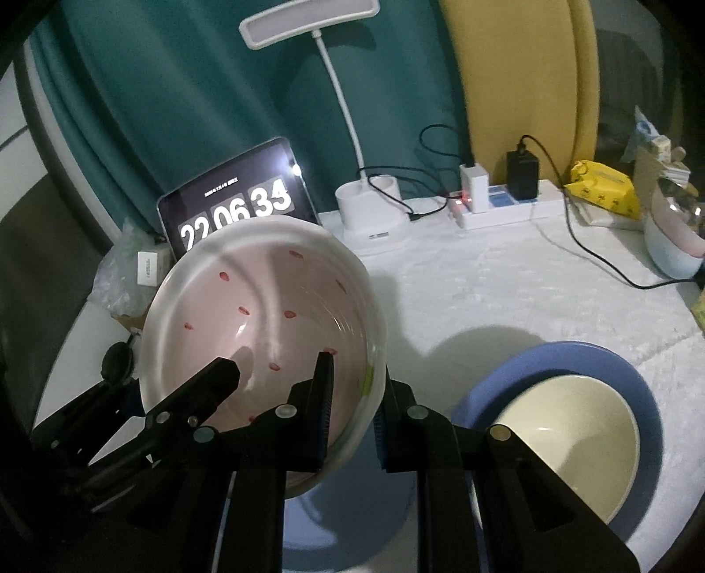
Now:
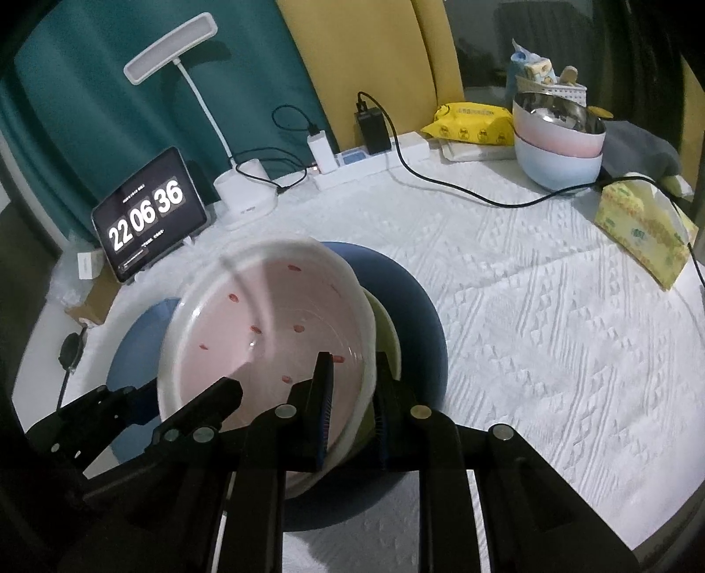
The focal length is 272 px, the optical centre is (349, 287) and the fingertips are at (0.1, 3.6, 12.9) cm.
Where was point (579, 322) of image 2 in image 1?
[680, 400]
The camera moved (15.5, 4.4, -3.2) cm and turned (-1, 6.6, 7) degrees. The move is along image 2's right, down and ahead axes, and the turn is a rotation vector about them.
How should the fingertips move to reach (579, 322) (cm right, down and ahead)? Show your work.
Same point in image 1: (680, 400)
Lens distortion: too large to triangulate
Estimated depth ≈ 15.6 cm
Right of the camera ≈ 18.2 cm
Down from the camera ≈ 2.8 cm
From the fingertips = (right, down, depth) - fingertips = (18.2, 2.8, 15.6) - (0.1, 3.6, 12.9) = (18.1, -0.8, 2.7) cm
Would closing now pinch that exact spot? no
